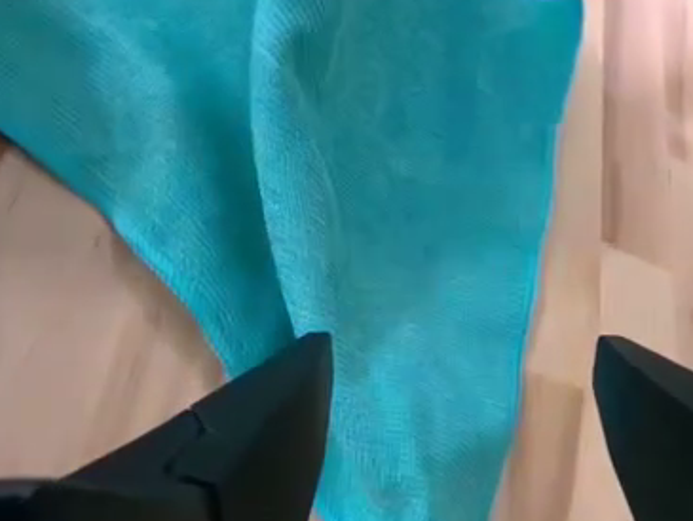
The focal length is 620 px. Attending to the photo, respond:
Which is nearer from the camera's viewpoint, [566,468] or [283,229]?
[283,229]

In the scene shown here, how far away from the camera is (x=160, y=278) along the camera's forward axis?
0.202 meters

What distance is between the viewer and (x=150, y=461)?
0.065 metres

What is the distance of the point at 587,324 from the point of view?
0.256m

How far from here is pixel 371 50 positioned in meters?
0.254

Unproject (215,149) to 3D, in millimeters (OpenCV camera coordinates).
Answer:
(-43, -38, 214)

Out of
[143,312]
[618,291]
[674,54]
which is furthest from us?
[674,54]

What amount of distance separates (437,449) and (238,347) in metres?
0.074

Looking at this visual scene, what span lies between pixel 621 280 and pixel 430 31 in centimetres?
14.3

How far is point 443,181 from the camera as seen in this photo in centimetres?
25.1

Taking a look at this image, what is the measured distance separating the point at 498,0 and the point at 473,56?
0.126 ft

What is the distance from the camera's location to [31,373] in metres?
0.182

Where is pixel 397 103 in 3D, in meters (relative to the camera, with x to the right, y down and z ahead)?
(0.022, -0.065, 0.255)

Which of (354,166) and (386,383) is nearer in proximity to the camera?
(386,383)

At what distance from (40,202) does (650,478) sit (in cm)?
18.5

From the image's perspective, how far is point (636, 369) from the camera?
0.085 meters

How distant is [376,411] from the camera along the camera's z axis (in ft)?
0.668

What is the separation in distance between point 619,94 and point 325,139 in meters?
0.185

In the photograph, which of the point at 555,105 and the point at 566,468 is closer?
the point at 566,468

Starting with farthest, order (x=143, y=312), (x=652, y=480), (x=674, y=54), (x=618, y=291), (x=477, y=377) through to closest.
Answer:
1. (x=674, y=54)
2. (x=618, y=291)
3. (x=477, y=377)
4. (x=143, y=312)
5. (x=652, y=480)

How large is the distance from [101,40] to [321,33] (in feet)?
0.239

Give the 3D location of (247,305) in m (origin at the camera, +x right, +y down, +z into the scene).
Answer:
(-0.031, 0.014, 0.202)

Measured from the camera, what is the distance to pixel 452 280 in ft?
0.772
